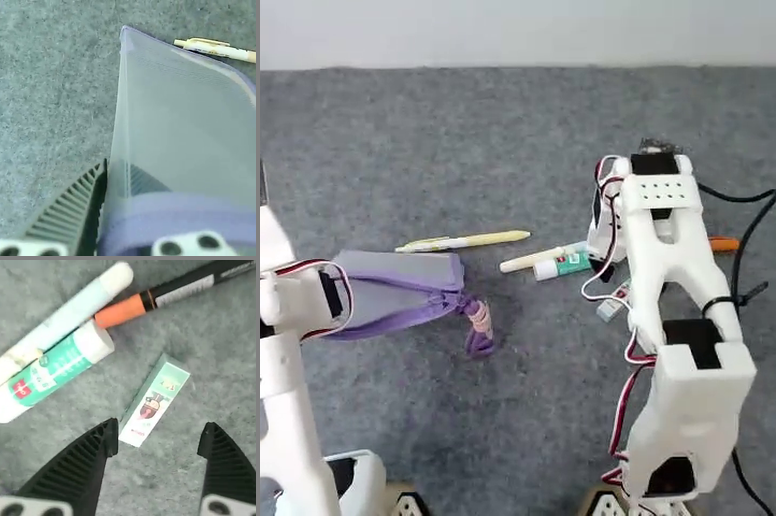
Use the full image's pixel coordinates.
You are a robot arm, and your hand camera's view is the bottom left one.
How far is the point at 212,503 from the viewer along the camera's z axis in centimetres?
7.4

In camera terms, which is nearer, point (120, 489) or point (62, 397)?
point (62, 397)

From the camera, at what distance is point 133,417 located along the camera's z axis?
145 mm

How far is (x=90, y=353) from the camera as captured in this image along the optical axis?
0.404ft

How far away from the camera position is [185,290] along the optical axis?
0.12m

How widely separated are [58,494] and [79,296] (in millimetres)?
90

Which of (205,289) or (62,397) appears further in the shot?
(62,397)

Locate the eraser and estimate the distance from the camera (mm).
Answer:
(154,399), 140 mm

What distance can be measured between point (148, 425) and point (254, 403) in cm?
7.2

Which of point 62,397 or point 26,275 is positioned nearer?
point 26,275

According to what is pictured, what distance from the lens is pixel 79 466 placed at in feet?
0.32

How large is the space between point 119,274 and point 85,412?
0.289 feet

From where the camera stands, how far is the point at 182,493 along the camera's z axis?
0.649ft

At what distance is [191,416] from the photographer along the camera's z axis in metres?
0.16

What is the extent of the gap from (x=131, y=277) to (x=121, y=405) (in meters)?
0.08

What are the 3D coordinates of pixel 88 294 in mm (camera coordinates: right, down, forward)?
(-19, -46, 120)

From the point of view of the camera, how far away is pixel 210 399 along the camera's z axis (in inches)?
6.05

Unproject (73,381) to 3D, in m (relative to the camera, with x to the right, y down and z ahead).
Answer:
(-0.034, -0.004, 0.152)
